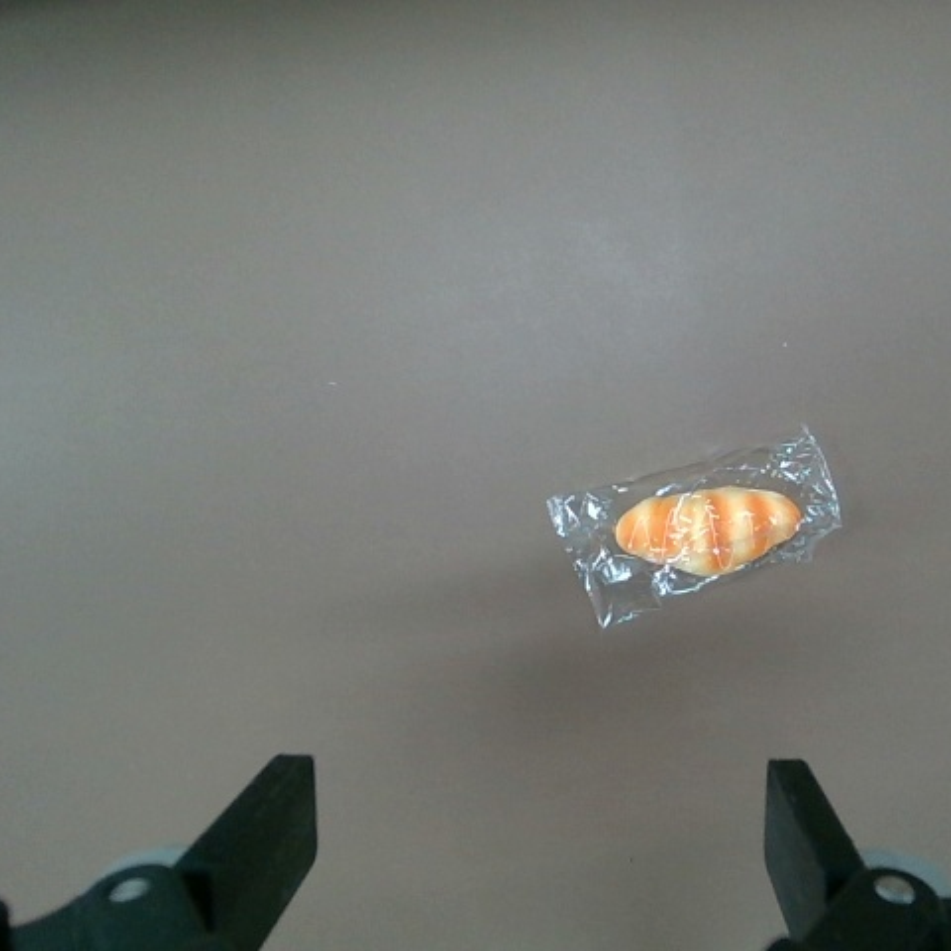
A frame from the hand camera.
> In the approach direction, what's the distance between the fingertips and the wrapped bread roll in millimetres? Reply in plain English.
Approximately 391 millimetres.
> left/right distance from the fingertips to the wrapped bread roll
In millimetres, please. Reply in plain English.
Approximately 96 millimetres to the right.
